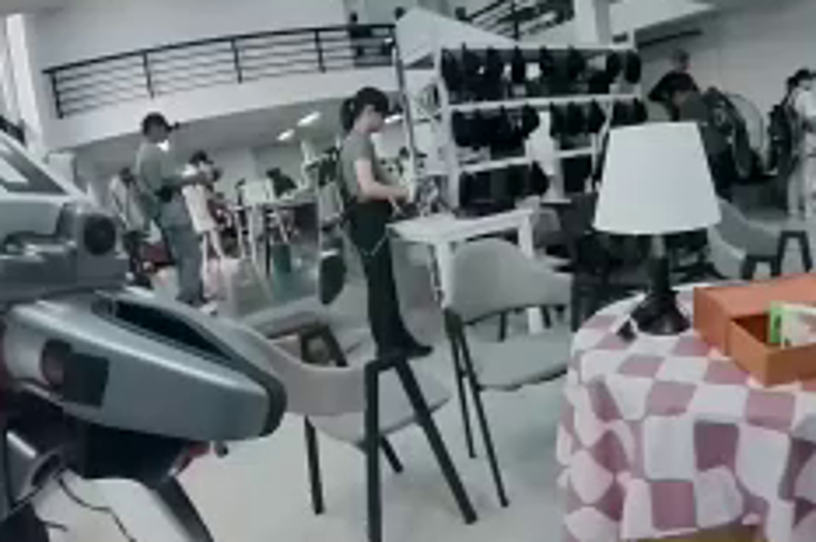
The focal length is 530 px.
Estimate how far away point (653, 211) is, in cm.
81.0
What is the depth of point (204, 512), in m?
1.880
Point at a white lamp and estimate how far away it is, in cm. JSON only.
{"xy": [660, 187], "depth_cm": 80.6}
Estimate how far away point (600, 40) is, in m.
4.471
